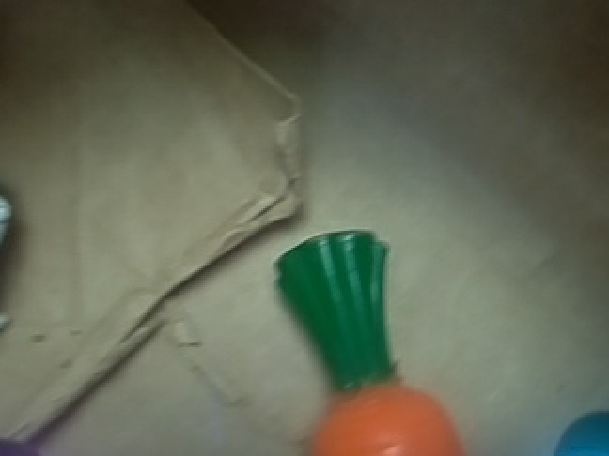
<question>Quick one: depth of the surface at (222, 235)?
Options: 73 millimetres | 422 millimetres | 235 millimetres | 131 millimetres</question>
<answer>131 millimetres</answer>
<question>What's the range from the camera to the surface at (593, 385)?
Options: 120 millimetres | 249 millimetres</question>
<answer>120 millimetres</answer>
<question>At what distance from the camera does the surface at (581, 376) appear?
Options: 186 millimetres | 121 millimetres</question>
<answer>121 millimetres</answer>
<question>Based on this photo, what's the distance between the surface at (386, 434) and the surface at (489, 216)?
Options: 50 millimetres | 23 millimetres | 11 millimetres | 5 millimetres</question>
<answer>50 millimetres</answer>
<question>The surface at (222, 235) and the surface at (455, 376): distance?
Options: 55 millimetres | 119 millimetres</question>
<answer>55 millimetres</answer>
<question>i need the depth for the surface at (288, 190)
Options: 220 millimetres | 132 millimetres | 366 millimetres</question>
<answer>132 millimetres</answer>
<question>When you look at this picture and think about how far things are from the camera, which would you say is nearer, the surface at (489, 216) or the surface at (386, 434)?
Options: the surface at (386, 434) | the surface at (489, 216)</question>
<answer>the surface at (386, 434)</answer>
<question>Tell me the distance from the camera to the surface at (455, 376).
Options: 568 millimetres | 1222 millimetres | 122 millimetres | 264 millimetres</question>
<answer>122 millimetres</answer>
